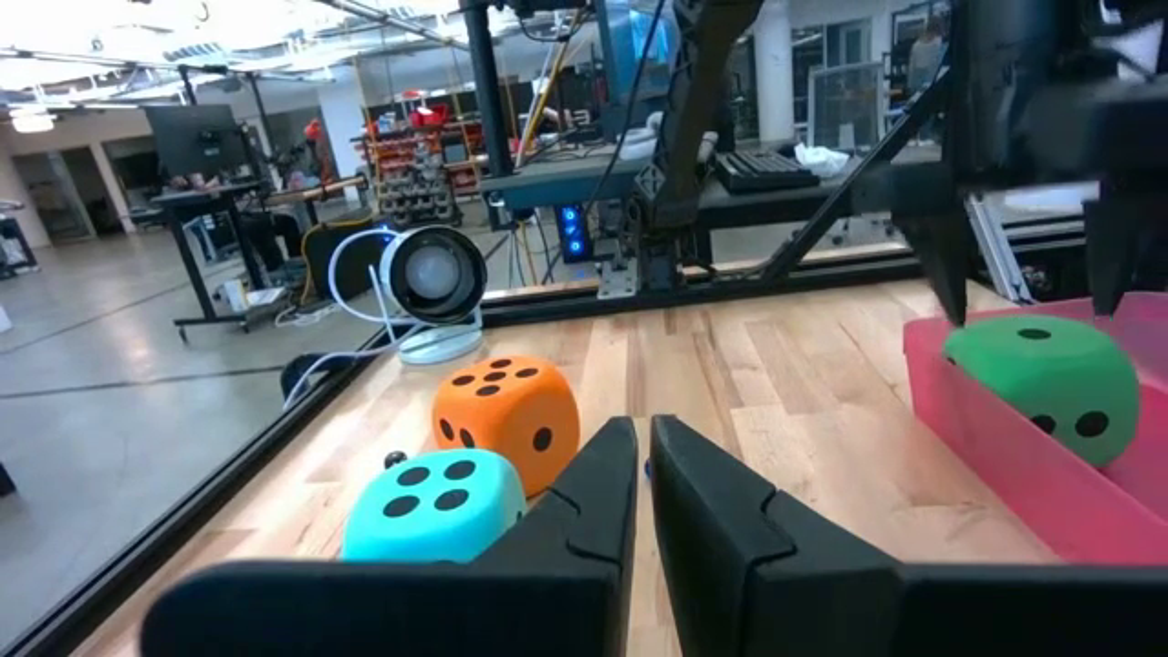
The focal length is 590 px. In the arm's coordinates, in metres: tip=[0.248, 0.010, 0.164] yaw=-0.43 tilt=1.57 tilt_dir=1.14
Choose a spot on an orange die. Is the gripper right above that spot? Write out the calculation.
Orange die: at (506, 418)
Where the gripper would land: below the image
Offset right in the image ≈ -0.083 m
Offset up in the image ≈ 0.247 m
Image right, in the arm's axes = (cos(yaw), sin(yaw)) = (cos(-0.43), sin(-0.43)) = (0.909, -0.417)
Image up, in the arm's axes = (-sin(yaw), cos(yaw)) = (0.417, 0.909)
Move = offset right · image right + offset up · image up = -0.083 · (0.909, -0.417) + 0.247 · (0.417, 0.909) = (0.028, 0.259) m
Target = tip + move = (0.248, 0.010) + (0.028, 0.259) = (0.276, 0.269) m
Distance to move = √(0.028² + 0.259²) = 0.261 m
Lined up (within 0.02 m)? 0.261 ≥ 0.02, so no
